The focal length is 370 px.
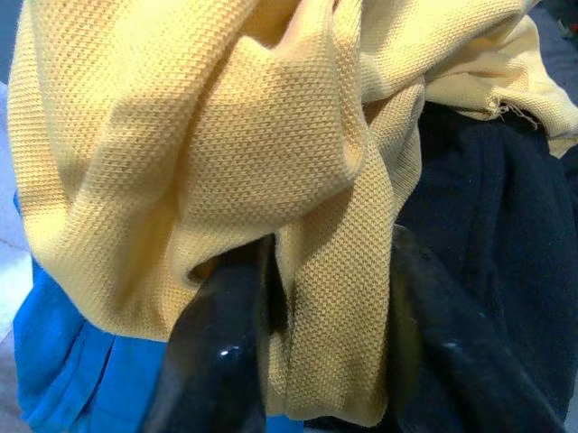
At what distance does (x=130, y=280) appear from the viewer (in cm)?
7.7

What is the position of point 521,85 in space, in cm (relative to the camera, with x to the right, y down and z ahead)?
(9.8, -5.8, 15.3)

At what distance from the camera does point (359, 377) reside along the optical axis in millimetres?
74

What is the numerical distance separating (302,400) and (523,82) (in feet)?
0.52

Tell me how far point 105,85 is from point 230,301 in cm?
4.4

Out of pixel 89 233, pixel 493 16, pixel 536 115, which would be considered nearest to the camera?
pixel 89 233

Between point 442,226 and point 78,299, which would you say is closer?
point 78,299

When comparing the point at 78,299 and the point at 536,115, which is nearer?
the point at 78,299

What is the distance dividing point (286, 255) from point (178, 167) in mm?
27

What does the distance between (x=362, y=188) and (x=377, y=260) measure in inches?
0.56

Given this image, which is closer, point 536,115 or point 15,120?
point 15,120

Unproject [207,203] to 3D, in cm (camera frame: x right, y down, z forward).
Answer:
(-1.4, -0.3, 6.2)

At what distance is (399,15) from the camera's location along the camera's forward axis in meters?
0.09

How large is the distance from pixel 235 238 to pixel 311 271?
1.6cm

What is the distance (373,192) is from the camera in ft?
0.23

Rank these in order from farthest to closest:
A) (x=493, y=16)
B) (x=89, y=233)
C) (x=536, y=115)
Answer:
1. (x=536, y=115)
2. (x=493, y=16)
3. (x=89, y=233)

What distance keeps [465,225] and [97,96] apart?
11.3 centimetres

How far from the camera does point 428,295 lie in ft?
0.20

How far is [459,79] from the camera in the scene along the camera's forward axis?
5.45 inches

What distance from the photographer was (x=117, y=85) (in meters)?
0.06

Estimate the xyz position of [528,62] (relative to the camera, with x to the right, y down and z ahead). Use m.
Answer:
(0.106, -0.071, 0.160)

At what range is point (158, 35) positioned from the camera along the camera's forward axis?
0.179 feet

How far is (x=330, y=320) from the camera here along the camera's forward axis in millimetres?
71
